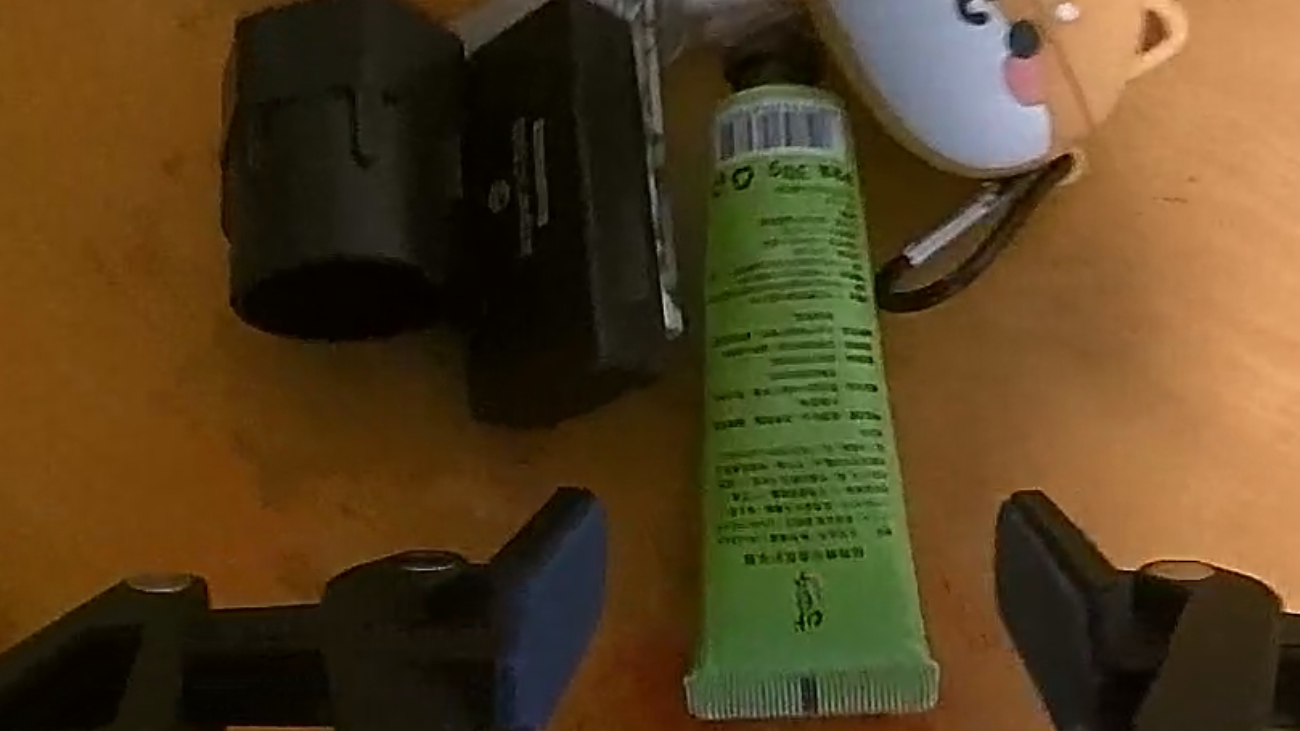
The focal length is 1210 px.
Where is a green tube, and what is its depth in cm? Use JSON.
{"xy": [810, 624], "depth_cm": 16.5}
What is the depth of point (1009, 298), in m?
0.208
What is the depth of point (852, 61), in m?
0.191
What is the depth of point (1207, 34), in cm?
23.5
